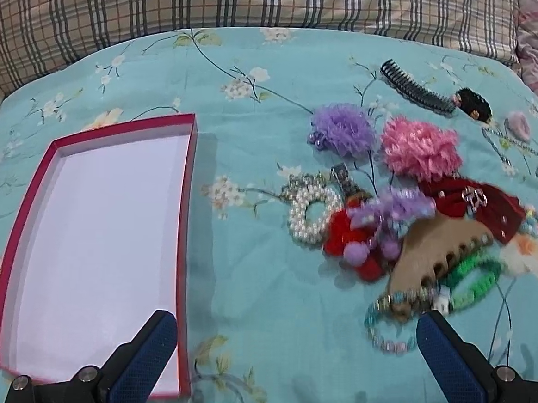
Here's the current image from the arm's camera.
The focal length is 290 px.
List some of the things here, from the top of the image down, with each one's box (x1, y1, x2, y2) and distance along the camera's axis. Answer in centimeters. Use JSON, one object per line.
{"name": "purple flower scrunchie", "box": [307, 104, 375, 157], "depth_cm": 29.1}
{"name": "pink flower scrunchie", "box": [381, 116, 462, 181], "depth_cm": 24.9}
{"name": "red pompom hair tie", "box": [419, 177, 526, 244], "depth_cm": 23.8}
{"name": "pearl bracelet", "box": [288, 183, 343, 246], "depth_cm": 25.4}
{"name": "red pompom hair tie", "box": [323, 199, 385, 282], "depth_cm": 22.4}
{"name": "brown hair claw clip", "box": [387, 214, 493, 321], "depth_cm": 20.3}
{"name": "green hair tie", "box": [440, 252, 504, 311], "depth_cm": 20.7}

